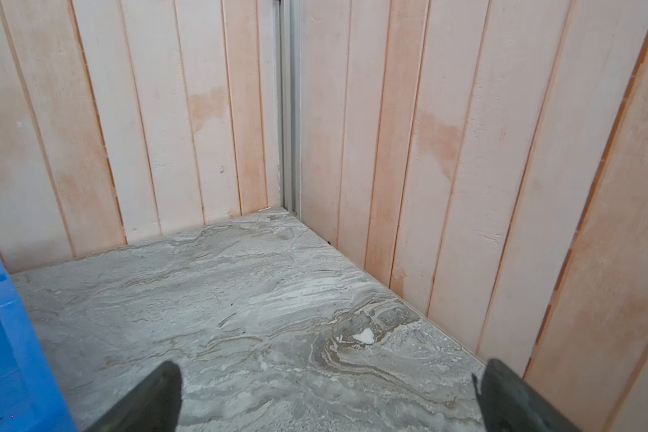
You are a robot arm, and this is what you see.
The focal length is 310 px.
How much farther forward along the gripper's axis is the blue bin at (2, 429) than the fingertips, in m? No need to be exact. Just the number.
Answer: 0.04
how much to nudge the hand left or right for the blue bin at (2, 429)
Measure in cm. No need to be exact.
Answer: left: 18
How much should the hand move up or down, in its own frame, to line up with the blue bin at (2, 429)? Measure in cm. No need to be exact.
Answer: down: 10
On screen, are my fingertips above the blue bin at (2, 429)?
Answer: yes
